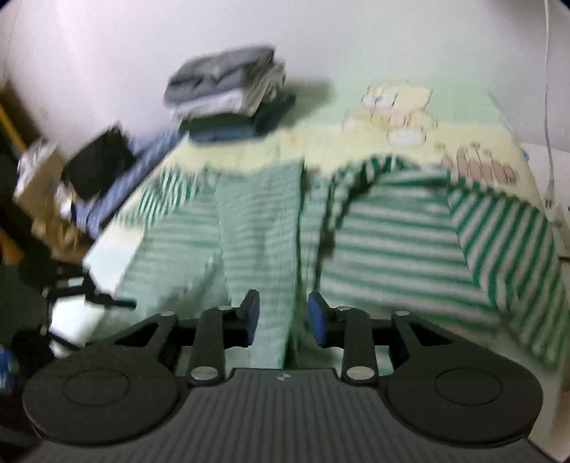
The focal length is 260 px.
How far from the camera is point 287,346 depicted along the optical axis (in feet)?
0.688

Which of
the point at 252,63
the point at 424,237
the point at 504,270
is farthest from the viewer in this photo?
the point at 252,63

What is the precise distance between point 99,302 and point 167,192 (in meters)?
0.285

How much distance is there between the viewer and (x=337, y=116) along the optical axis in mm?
472

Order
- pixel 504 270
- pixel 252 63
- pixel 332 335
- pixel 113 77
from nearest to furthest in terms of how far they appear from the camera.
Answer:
pixel 332 335 < pixel 504 270 < pixel 252 63 < pixel 113 77

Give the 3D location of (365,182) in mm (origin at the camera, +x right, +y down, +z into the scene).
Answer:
(94, -57, 295)

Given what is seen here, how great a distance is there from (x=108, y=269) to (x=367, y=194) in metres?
0.433

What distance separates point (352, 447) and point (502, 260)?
0.800ft

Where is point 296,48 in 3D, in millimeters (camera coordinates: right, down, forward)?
(29, -447, 537)

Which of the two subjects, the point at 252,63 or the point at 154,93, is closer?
the point at 252,63

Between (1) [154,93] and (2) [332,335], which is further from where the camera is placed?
(1) [154,93]

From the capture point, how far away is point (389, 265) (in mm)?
235

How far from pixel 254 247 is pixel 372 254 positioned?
0.119 m

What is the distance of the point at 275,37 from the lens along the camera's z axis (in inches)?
20.75

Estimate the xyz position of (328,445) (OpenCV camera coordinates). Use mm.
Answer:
(8, 39, 36)

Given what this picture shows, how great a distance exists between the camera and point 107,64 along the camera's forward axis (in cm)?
71.1

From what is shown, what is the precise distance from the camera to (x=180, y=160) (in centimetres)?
57.2

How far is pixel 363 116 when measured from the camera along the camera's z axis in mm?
445

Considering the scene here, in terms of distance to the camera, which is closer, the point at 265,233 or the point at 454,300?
the point at 454,300

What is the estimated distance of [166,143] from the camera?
0.761m

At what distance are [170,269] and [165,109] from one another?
767mm

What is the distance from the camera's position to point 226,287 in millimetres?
267

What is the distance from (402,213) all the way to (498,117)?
0.321 metres
